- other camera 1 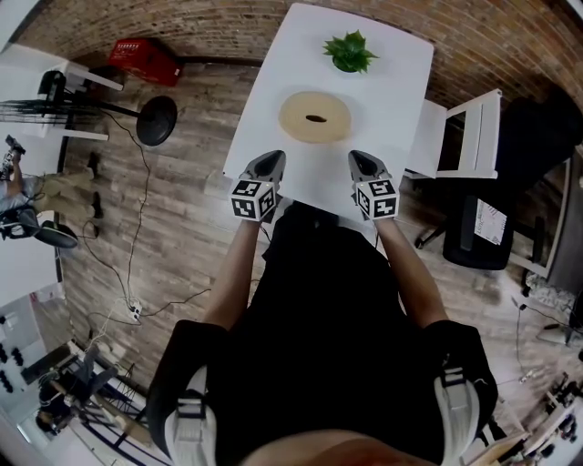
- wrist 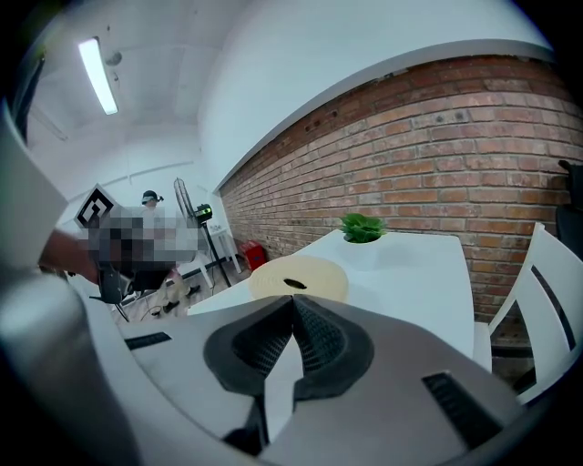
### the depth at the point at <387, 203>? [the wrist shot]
About 550mm.

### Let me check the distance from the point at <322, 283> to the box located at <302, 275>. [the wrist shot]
About 53mm, straight-line.

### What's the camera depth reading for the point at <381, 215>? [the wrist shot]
590mm or so.

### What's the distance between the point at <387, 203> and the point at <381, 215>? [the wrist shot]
Estimated: 65mm.

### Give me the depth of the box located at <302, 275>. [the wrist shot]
It's roughly 291mm from the lens.

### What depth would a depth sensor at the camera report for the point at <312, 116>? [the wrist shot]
Maybe 658mm.

